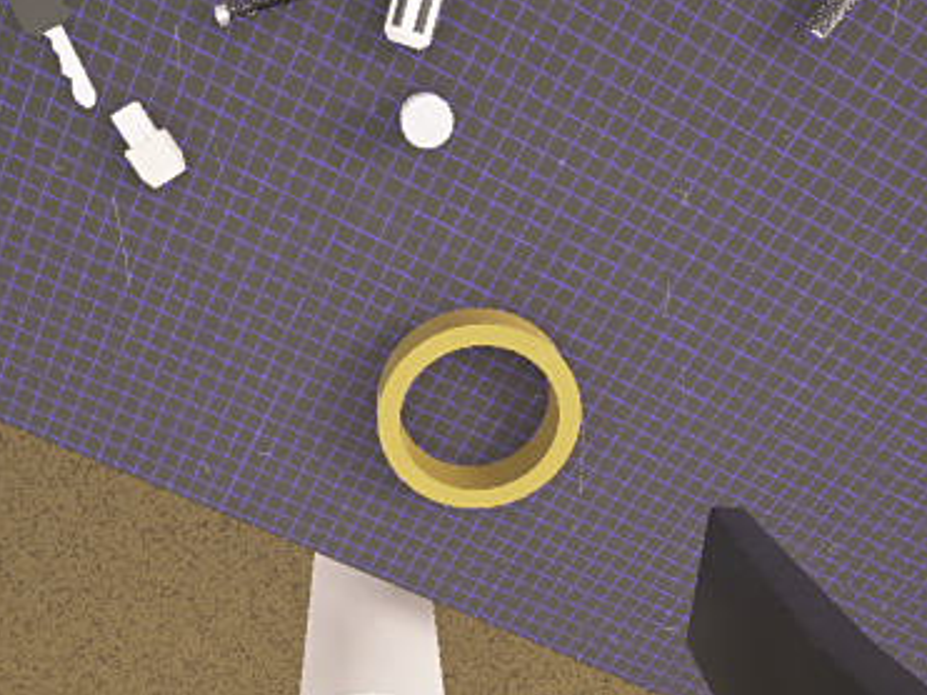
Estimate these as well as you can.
Using the camera on my hand, how far up or down is the bolt seen at x=258, y=6 from where I point?
0.087 m up.
Using the camera on my hand, how far up or down is the cap seen at x=426, y=121 from where I point?
0.043 m up.
Using the camera on my hand, how far up or down is the key seen at x=51, y=21 from where I point?
0.082 m up.
Using the camera on my hand, how far up or down is the plug seen at x=148, y=146 from where I point?
0.032 m up.
How far should you strafe to line up with the bolt seen at x=258, y=6?
0.040 m left.
how far is the point at x=753, y=426 away from the gripper tips
0.364 m.
